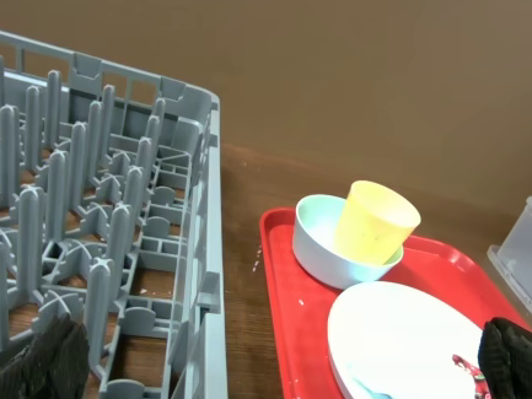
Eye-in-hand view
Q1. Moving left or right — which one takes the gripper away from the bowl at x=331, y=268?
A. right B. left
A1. B.

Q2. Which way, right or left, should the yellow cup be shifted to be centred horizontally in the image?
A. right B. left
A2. B.

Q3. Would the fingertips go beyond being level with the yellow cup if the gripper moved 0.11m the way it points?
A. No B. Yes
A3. A.

